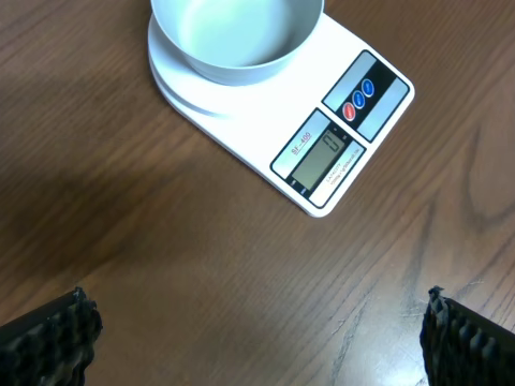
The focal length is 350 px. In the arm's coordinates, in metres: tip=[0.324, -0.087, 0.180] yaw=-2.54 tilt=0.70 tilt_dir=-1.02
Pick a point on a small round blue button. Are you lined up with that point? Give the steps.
Small round blue button: pixel (366, 86)
Going straight down, the gripper lands at: (250, 292)
Error right in the picture ≈ 0.098 m
Error up in the picture ≈ 0.174 m
Picture right, in the arm's axes = (cos(yaw), sin(yaw)) = (cos(-2.54), sin(-2.54)) = (-0.824, -0.566)
Picture up, in the arm's axes = (-sin(yaw), cos(yaw)) = (0.566, -0.824)
Move = error right × picture right + error up × picture up = 0.098 × (-0.824, -0.566) + 0.174 × (0.566, -0.824) = (0.018, -0.199) m
Target = tip + move = (0.324, -0.087) + (0.018, -0.199) = (0.342, -0.286) m
Distance to move = √(0.018² + (-0.199)²) = 0.200 m
Lined up (within 0.02 m)? 0.200 ≥ 0.02, so no
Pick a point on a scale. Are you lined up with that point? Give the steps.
Scale: pixel (302, 123)
Going straight down, the gripper lands at: (250, 292)
Error right in the picture ≈ 0.040 m
Error up in the picture ≈ 0.136 m
Picture right, in the arm's axes = (cos(yaw), sin(yaw)) = (cos(-2.54), sin(-2.54)) = (-0.824, -0.566)
Picture up, in the arm's axes = (-sin(yaw), cos(yaw)) = (0.566, -0.824)
Move = error right × picture right + error up × picture up = 0.040 × (-0.824, -0.566) + 0.136 × (0.566, -0.824) = (0.044, -0.135) m
Target = tip + move = (0.324, -0.087) + (0.044, -0.135) = (0.368, -0.222) m
Distance to move = √(0.044² + (-0.135)²) = 0.142 m
Lined up (within 0.02 m)? 0.142 ≥ 0.02, so no
